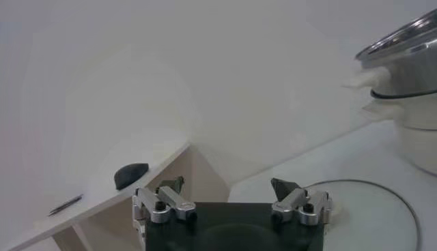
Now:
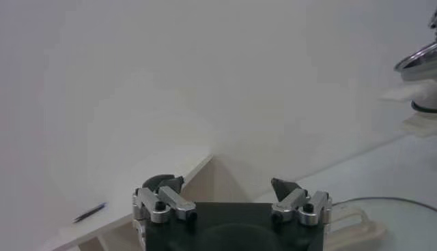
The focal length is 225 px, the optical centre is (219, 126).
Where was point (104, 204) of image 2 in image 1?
[81, 195]
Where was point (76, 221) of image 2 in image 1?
[52, 213]
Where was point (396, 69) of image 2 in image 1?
[357, 57]
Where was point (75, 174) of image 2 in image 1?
[49, 165]
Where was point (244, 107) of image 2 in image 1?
[219, 95]
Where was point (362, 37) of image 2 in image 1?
[333, 27]
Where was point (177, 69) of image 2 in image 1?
[151, 57]
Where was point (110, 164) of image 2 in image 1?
[86, 155]
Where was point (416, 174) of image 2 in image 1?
[376, 157]
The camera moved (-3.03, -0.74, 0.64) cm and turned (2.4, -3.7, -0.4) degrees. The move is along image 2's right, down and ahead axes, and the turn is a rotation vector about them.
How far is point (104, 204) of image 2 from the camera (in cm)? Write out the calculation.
Match in image 1: (81, 195)
Lens distortion: small
Corrected for the turn = (81, 195) rotated by (-2.4, 3.7, 0.4) degrees = (98, 202)
Shift in x = 98 - 104 = -6 px, too small to triangulate
Depth by eye ≈ 95.2 cm
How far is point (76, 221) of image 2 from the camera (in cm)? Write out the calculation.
Match in image 1: (52, 213)
Lens distortion: small
Corrected for the turn = (52, 213) rotated by (-2.4, 3.7, 0.4) degrees = (70, 219)
Shift in x = 70 - 76 = -6 px, too small to triangulate
Depth by eye ≈ 97.3 cm
